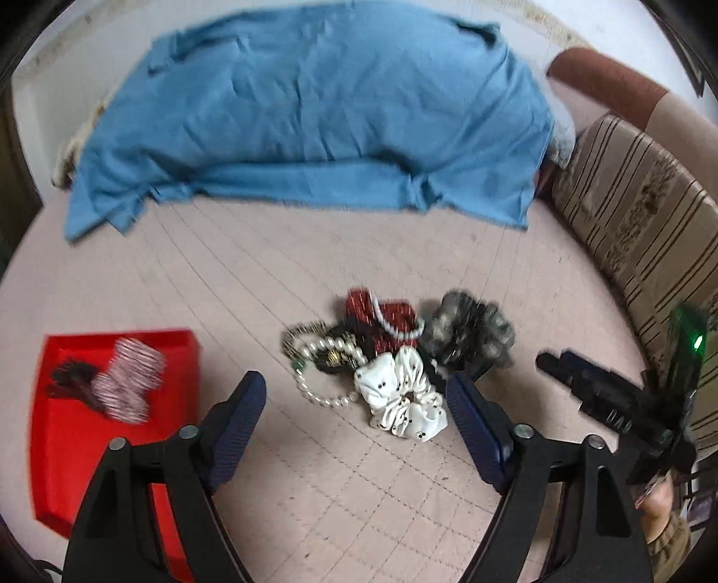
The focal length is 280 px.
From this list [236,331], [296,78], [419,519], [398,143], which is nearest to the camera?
[419,519]

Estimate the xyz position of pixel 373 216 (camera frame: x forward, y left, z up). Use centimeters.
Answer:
(40.7, -2.4, 12.7)

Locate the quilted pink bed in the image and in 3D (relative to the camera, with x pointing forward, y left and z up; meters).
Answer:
[269, 269], at (0.320, 0.105, 0.037)

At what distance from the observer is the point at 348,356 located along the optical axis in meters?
0.25

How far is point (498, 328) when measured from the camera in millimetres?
251

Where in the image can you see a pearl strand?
(323, 377)

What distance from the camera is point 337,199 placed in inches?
16.41

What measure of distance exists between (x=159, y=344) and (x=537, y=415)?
42.0 cm

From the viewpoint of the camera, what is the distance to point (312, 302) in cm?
30.1

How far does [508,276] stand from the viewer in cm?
37.3

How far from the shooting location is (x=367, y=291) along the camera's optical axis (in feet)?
0.91

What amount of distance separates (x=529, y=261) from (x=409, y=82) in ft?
1.17

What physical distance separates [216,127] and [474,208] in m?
0.47

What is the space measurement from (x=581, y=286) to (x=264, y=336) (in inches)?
21.10

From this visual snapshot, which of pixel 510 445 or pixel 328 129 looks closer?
pixel 510 445

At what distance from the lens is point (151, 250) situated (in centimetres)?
31.1

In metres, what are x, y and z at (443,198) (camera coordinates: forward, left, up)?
(0.455, -0.155, 0.183)

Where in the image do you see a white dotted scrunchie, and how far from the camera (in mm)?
(404, 399), 225 mm

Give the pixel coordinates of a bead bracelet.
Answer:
(382, 319)

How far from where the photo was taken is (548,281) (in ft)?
1.25

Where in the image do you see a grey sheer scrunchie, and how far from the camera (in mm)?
[471,332], 262 mm

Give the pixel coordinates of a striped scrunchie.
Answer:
[130,381]

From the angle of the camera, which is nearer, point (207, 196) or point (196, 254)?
point (196, 254)
